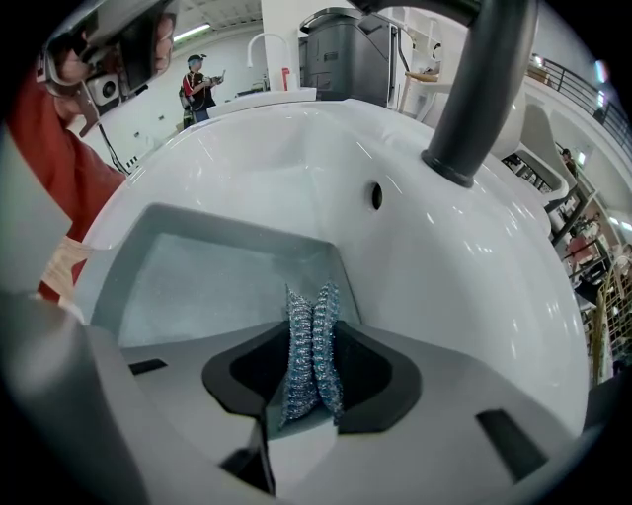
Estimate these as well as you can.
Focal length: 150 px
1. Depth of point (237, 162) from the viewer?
It's roughly 230 mm from the lens.
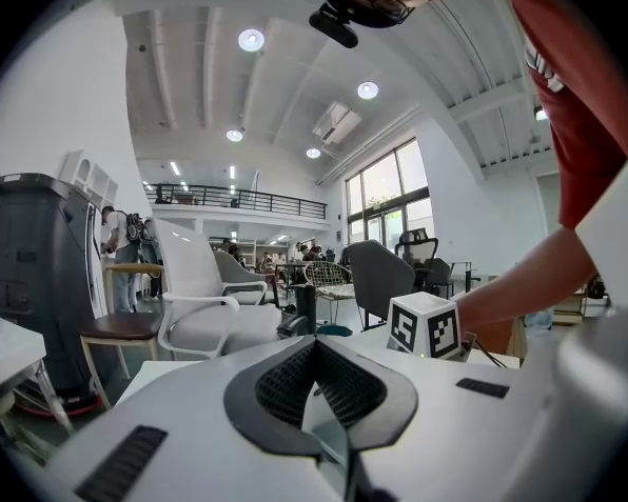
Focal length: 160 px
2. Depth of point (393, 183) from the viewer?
It's roughly 4378 mm from the lens.
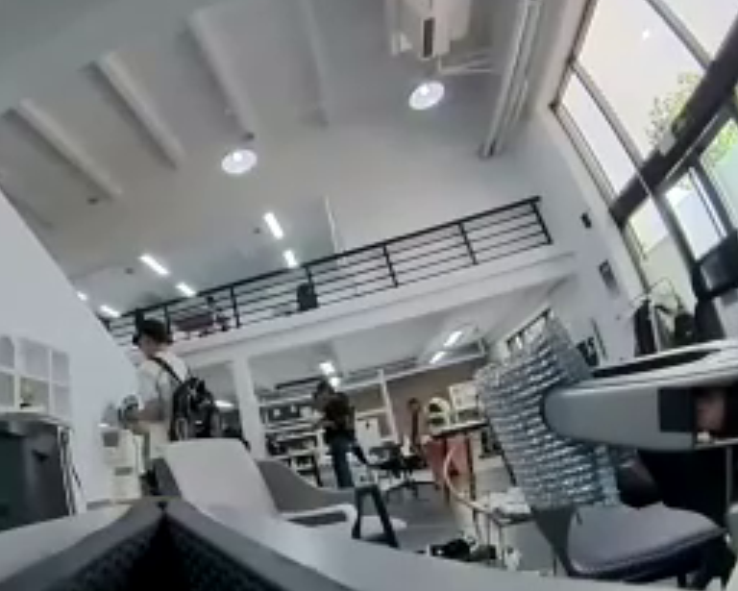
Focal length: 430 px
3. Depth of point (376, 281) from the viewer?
It's roughly 6774 mm from the lens.
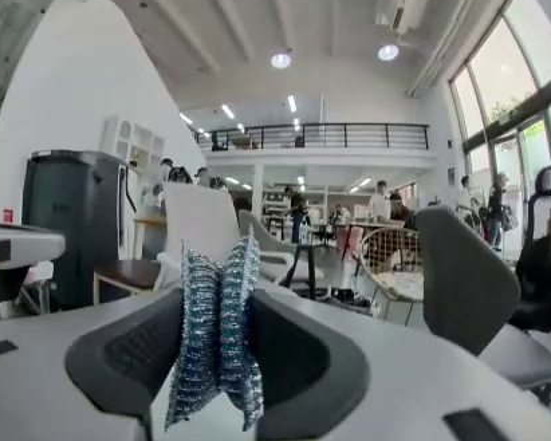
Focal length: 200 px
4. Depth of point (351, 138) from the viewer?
It's roughly 5566 mm from the lens.
